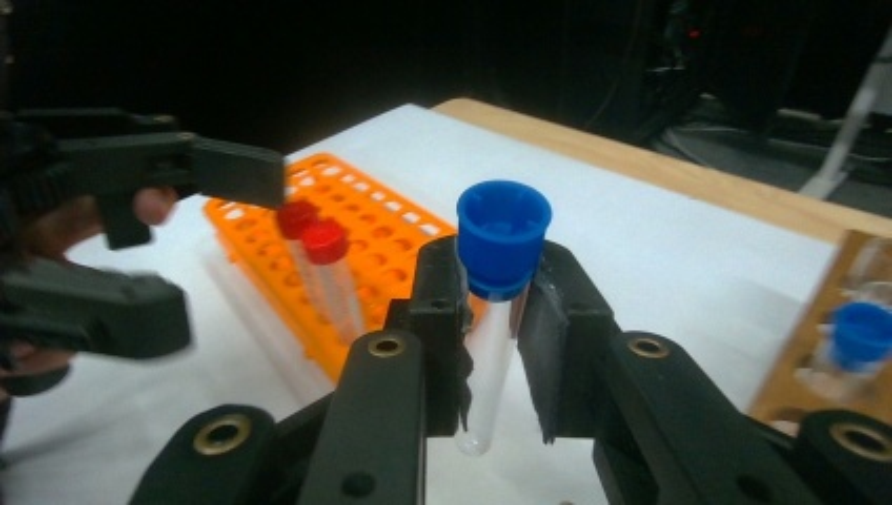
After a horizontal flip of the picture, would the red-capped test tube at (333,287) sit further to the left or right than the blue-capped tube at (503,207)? right
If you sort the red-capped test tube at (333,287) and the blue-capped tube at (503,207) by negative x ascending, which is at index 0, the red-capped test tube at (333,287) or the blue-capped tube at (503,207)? the blue-capped tube
